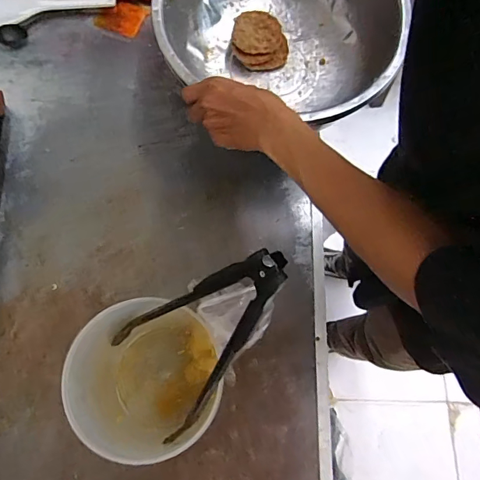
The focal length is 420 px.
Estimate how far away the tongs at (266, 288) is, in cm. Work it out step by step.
Opposite edges: (114, 345), (280, 251)
True size ~ 18.7 cm
Size in pixels = sqrt((280 - 114)**2 + (345 - 251)**2) = 191 px
Distance from the camera = focal length * true size / size in pixels = 420 * 18.7 / 191 = 41.1 cm
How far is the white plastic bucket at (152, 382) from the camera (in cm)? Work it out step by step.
Opposite edges: (141, 297), (141, 466)
True size ~ 20.0 cm
Size in pixels = 466 - 297 = 169 px
Distance from the camera = focal length * true size / size in pixels = 420 * 20.0 / 169 = 49.7 cm
